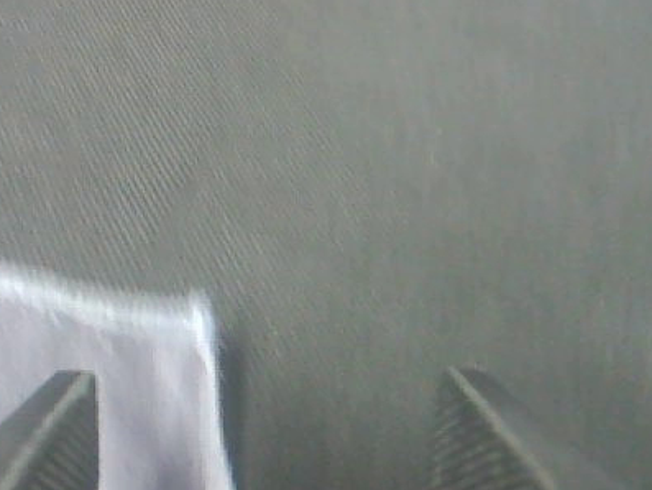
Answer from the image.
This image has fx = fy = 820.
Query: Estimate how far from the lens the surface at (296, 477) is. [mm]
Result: From the look of it, the surface at (296, 477) is 145 mm from the camera.
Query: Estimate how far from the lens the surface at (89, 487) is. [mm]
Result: From the look of it, the surface at (89, 487) is 113 mm from the camera.
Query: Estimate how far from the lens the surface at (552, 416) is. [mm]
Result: From the look of it, the surface at (552, 416) is 157 mm from the camera.
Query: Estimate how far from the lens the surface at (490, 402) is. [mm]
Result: From the look of it, the surface at (490, 402) is 107 mm from the camera.
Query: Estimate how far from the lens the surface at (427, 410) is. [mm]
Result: From the look of it, the surface at (427, 410) is 155 mm from the camera.
